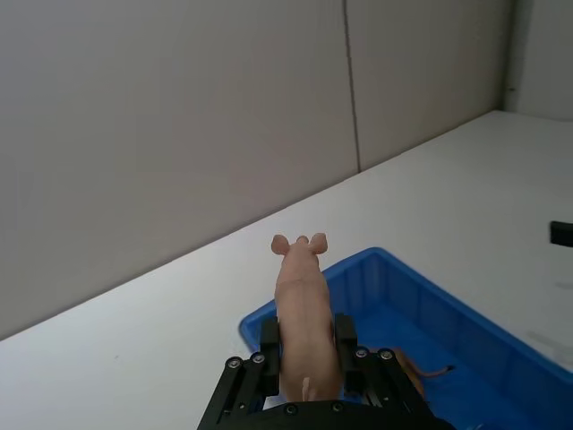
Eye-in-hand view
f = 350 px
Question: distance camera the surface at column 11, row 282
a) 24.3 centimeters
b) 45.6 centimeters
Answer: b) 45.6 centimeters

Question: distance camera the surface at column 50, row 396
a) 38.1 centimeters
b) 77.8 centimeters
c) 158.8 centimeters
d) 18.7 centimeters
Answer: a) 38.1 centimeters

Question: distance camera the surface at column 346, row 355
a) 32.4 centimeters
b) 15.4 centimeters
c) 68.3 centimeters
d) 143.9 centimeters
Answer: b) 15.4 centimeters

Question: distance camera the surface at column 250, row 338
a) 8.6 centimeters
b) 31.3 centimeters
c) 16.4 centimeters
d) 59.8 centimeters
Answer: b) 31.3 centimeters

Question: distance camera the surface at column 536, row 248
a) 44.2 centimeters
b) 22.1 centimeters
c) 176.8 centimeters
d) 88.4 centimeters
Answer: a) 44.2 centimeters

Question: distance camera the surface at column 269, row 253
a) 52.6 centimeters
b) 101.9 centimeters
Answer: a) 52.6 centimeters

